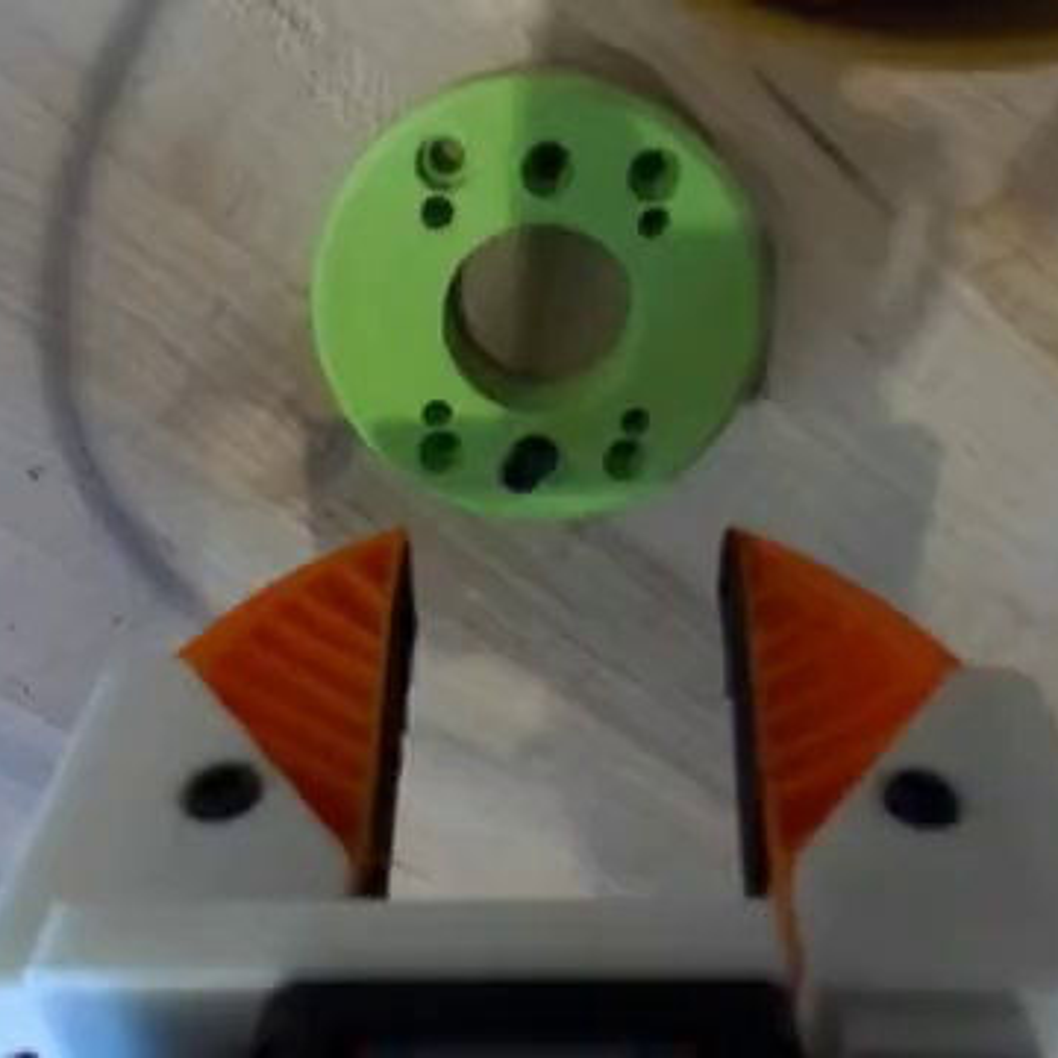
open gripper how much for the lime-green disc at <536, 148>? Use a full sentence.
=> To grasp the lime-green disc at <536, 148>, the gripper must open about 8.5 centimeters.
